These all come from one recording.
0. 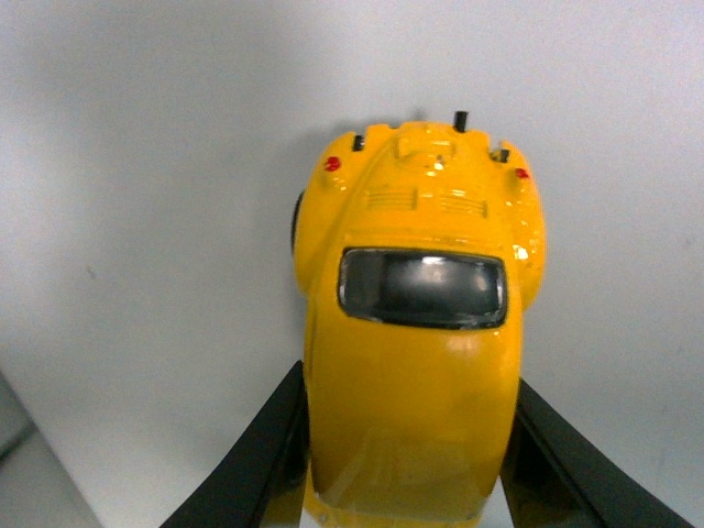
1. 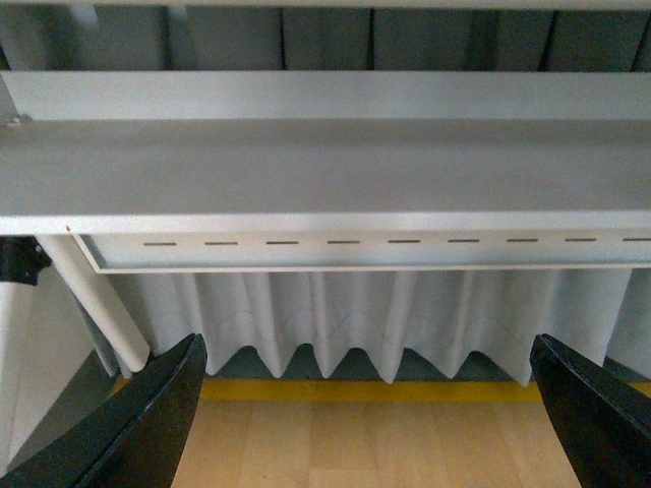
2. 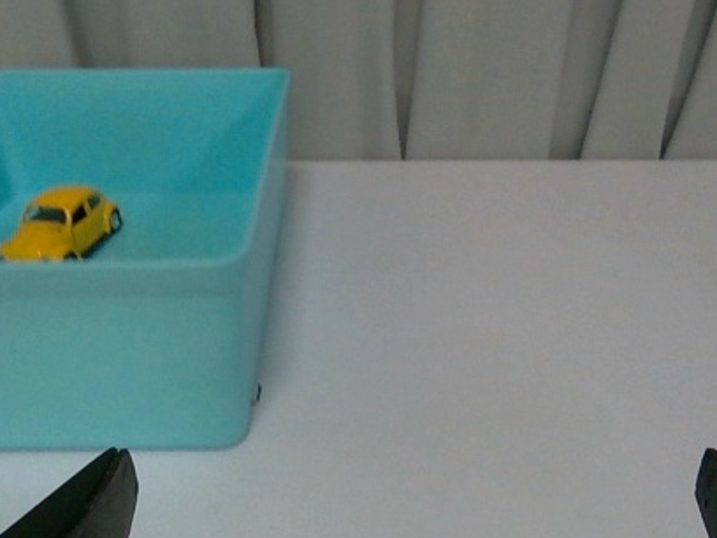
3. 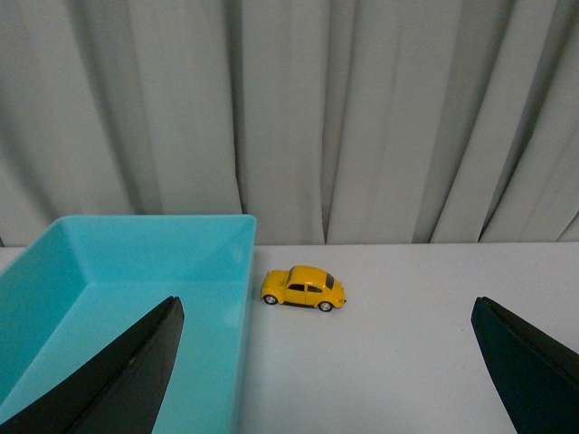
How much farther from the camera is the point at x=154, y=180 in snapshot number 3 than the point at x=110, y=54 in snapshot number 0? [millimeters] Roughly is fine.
400

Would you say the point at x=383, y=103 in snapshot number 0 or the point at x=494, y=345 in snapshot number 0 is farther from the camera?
point at x=383, y=103 in snapshot number 0

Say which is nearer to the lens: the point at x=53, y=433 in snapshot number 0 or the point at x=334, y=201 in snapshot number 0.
point at x=334, y=201 in snapshot number 0

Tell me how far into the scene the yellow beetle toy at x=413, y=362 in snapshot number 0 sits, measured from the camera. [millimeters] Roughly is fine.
67

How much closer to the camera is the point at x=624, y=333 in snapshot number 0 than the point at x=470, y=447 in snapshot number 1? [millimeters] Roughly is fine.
610

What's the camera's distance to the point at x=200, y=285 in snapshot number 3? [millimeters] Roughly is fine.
481

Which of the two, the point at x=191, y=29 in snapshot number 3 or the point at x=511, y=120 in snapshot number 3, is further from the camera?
point at x=511, y=120 in snapshot number 3

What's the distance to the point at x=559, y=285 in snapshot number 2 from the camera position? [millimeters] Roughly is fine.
489

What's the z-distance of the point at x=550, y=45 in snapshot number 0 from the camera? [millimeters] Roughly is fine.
88

